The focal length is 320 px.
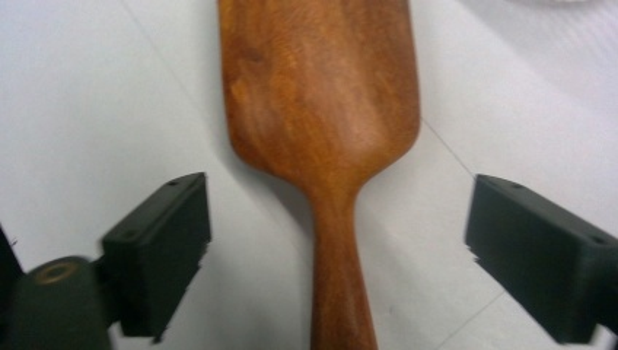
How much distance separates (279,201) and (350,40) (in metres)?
0.080

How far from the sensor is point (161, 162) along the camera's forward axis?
0.160 m

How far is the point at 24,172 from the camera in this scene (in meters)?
0.158

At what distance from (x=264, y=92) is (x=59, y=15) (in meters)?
0.147

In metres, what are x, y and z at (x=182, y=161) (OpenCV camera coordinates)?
(-0.064, -0.007, 0.160)

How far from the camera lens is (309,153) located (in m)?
0.125

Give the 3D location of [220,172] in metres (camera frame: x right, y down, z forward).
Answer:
(-0.044, -0.001, 0.159)

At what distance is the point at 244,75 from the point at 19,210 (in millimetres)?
131

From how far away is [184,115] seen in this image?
166mm

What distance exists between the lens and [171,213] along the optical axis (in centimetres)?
7.4

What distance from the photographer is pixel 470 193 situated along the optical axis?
15.8 cm

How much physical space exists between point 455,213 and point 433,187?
1.6 cm

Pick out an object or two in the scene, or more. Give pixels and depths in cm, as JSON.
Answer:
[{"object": "handle", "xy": [337, 285], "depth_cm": 12.4}]

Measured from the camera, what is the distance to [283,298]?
0.146 meters

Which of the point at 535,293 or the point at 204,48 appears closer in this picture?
the point at 535,293

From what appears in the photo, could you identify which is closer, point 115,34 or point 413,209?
point 413,209

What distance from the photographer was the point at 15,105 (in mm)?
166
